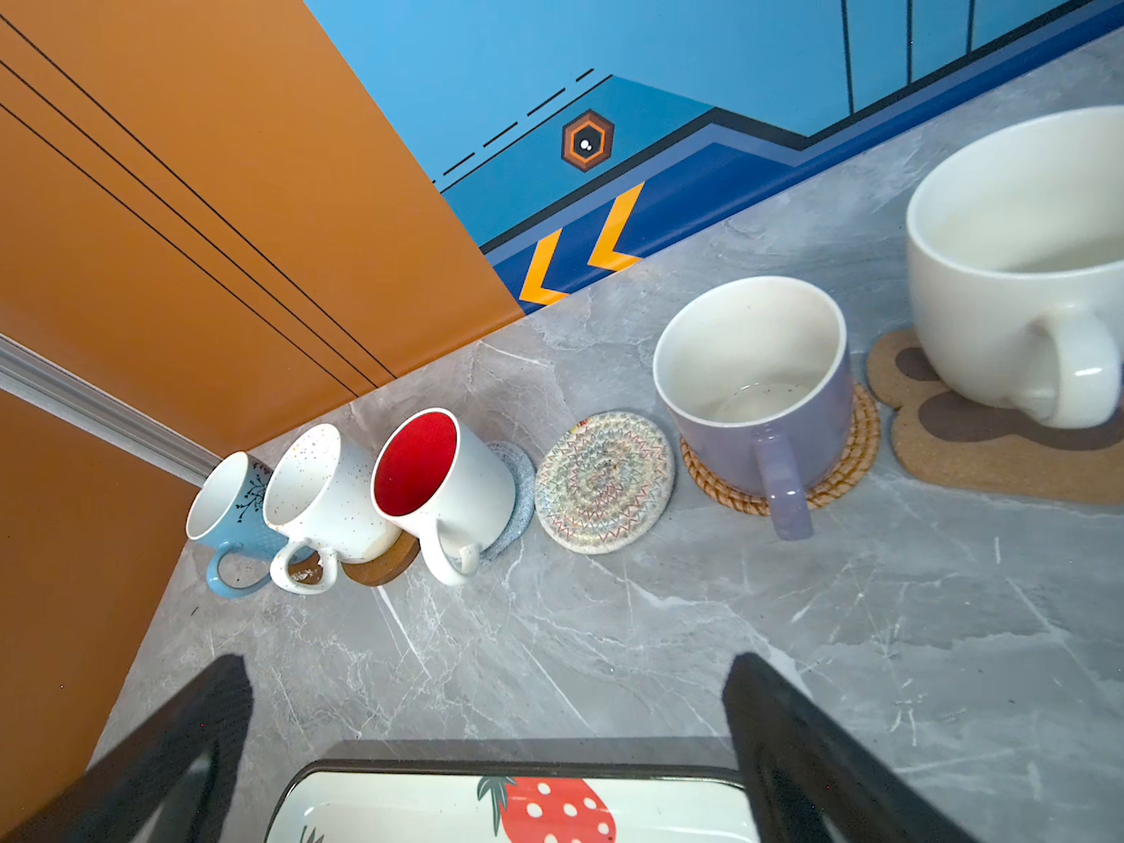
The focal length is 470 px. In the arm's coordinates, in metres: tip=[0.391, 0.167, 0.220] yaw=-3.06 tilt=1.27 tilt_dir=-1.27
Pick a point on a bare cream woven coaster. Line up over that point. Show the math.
Bare cream woven coaster: pixel (605, 482)
Going straight down, the gripper lands at: (725, 777)
Gap right in the image: about -0.033 m
Gap up in the image: about 0.165 m
Image right, in the arm's axes = (cos(yaw), sin(yaw)) = (cos(-3.06), sin(-3.06)) = (-0.997, -0.082)
Image up, in the arm's axes = (-sin(yaw), cos(yaw)) = (0.082, -0.997)
Move = gap right * image right + gap up * image up = -0.033 * (-0.997, -0.082) + 0.165 * (0.082, -0.997) = (0.046, -0.162) m
New position = tip + move = (0.391, 0.167) + (0.046, -0.162) = (0.437, 0.005) m
Distance to move = sqrt(0.046^2 + (-0.162)^2) = 0.168 m
Lined up to begin with (within 0.02 m)? 0.168 >= 0.02, so no
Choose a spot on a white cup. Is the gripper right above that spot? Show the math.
White cup: pixel (1038, 248)
Going straight down, the gripper lands at: (725, 777)
Gap right in the image: about 0.203 m
Gap up in the image: about 0.169 m
Image right, in the arm's axes = (cos(yaw), sin(yaw)) = (cos(-3.06), sin(-3.06)) = (-0.997, -0.082)
Image up, in the arm's axes = (-sin(yaw), cos(yaw)) = (0.082, -0.997)
Move = gap right * image right + gap up * image up = 0.203 * (-0.997, -0.082) + 0.169 * (0.082, -0.997) = (-0.189, -0.185) m
New position = tip + move = (0.391, 0.167) + (-0.189, -0.185) = (0.202, -0.018) m
Distance to move = sqrt((-0.189)^2 + (-0.185)^2) = 0.264 m
Lined up (within 0.02 m)? 0.264 >= 0.02, so no
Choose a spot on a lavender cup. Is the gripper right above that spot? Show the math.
Lavender cup: pixel (754, 394)
Going straight down, the gripper lands at: (725, 777)
Gap right in the image: about 0.077 m
Gap up in the image: about 0.176 m
Image right, in the arm's axes = (cos(yaw), sin(yaw)) = (cos(-3.06), sin(-3.06)) = (-0.997, -0.082)
Image up, in the arm's axes = (-sin(yaw), cos(yaw)) = (0.082, -0.997)
Move = gap right * image right + gap up * image up = 0.077 * (-0.997, -0.082) + 0.176 * (0.082, -0.997) = (-0.062, -0.182) m
New position = tip + move = (0.391, 0.167) + (-0.062, -0.182) = (0.329, -0.015) m
Distance to move = sqrt((-0.062)^2 + (-0.182)^2) = 0.192 m
Lined up (within 0.02 m)? 0.192 >= 0.02, so no
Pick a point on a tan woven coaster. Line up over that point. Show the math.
Tan woven coaster: pixel (858, 452)
Going straight down, the gripper lands at: (725, 777)
Gap right in the image: about 0.111 m
Gap up in the image: about 0.130 m
Image right, in the arm's axes = (cos(yaw), sin(yaw)) = (cos(-3.06), sin(-3.06)) = (-0.997, -0.082)
Image up, in the arm's axes = (-sin(yaw), cos(yaw)) = (0.082, -0.997)
Move = gap right * image right + gap up * image up = 0.111 * (-0.997, -0.082) + 0.130 * (0.082, -0.997) = (-0.100, -0.139) m
New position = tip + move = (0.391, 0.167) + (-0.100, -0.139) = (0.291, 0.028) m
Distance to move = sqrt((-0.100)^2 + (-0.139)^2) = 0.171 m
Lined up to begin with (within 0.02 m)? 0.171 >= 0.02, so no
